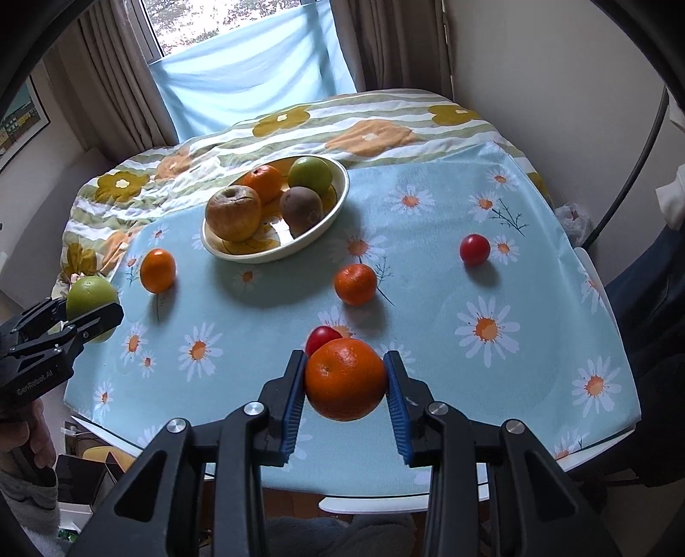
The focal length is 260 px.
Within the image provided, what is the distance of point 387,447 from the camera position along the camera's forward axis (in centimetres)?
17.5

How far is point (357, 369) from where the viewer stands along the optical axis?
0.097m

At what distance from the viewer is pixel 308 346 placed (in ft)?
0.689

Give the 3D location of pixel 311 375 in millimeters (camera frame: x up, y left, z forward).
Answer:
(-33, 13, 100)

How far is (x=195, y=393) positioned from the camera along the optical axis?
0.224 m

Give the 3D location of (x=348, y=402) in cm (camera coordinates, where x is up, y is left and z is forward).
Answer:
(-4.1, -0.2, 9.3)

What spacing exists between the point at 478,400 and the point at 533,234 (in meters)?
0.209

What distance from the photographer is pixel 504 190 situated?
0.967ft

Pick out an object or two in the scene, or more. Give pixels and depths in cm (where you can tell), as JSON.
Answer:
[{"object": "daisy-print tablecloth", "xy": [471, 386], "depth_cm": 18.7}, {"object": "window curtain", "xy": [253, 82]}, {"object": "red cherry tomato", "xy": [322, 336]}, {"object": "mandarin", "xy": [345, 378], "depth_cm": 9.4}, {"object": "floral striped blanket", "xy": [300, 129], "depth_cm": 86.5}]

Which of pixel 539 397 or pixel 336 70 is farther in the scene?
pixel 336 70

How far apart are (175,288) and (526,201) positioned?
49.0 centimetres

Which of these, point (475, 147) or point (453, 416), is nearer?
point (453, 416)

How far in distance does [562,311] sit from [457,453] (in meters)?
0.240

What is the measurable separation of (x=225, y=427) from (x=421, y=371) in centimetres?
17.3

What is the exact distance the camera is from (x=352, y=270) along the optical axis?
0.231m

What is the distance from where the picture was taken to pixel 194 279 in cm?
30.7

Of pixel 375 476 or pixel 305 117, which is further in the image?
pixel 305 117

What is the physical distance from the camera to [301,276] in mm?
275
